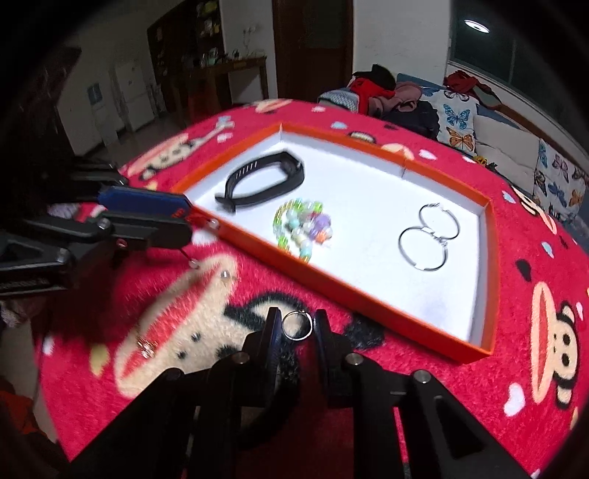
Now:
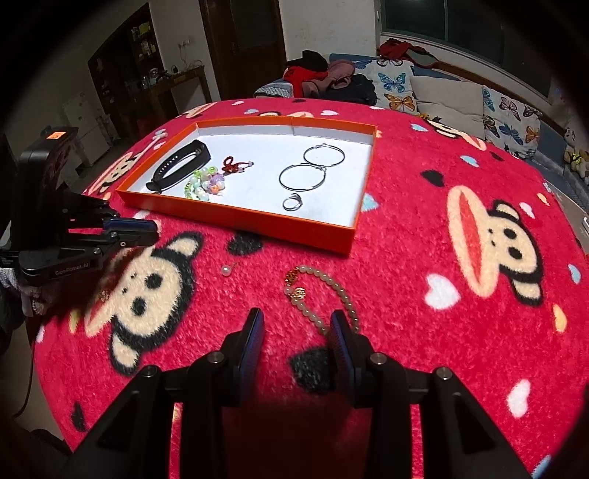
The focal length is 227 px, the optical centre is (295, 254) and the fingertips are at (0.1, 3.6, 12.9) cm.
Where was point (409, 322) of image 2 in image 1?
[490, 429]
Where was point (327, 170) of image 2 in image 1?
[446, 245]
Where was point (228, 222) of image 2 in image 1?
[347, 302]
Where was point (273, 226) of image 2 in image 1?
[405, 325]
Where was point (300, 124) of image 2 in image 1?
[412, 168]
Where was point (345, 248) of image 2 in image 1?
[467, 360]
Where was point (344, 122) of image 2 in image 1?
[459, 183]
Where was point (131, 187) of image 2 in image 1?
[192, 191]
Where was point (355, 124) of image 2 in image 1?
[470, 190]
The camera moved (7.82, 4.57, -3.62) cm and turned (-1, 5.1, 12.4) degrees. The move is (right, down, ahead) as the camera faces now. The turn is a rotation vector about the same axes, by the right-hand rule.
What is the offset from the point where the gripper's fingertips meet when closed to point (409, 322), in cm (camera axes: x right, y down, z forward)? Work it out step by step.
In image 1: (490, 429)
Lens distortion: too large to triangulate
Depth by eye ~ 12.3 cm
Right of the camera ~ 7.0 cm
Down from the camera ~ 4.2 cm
Offset = (right, down, depth) - fingertips = (7.0, 4.2, 12.3) - (0.1, 3.6, 12.9) = (6.9, 0.6, -0.6) cm
Between the fingers? no
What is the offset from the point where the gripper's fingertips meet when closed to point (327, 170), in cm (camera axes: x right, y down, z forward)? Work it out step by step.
In image 1: (446, 245)
Lens distortion: too large to triangulate
Depth by eye ~ 21.2 cm
Right of the camera ~ 3.2 cm
Down from the camera ~ -8.3 cm
Offset = (right, down, depth) - fingertips = (3.2, -8.3, 21.2) - (0.1, 3.6, 12.9) = (3.1, -11.9, 8.3) cm
Between the fingers? no
